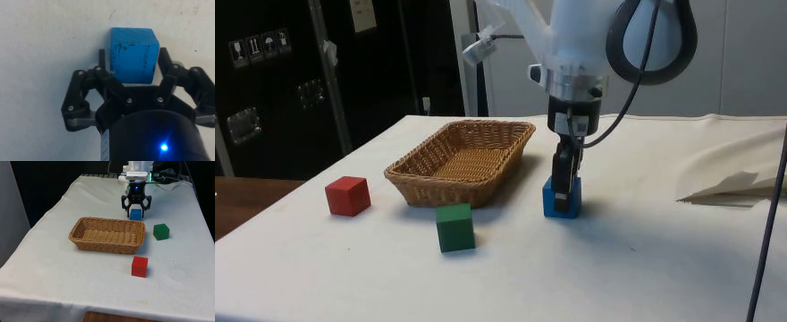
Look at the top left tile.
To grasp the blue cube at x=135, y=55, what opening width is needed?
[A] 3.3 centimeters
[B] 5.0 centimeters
B
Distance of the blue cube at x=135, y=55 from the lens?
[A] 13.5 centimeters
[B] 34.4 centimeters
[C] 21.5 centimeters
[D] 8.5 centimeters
C
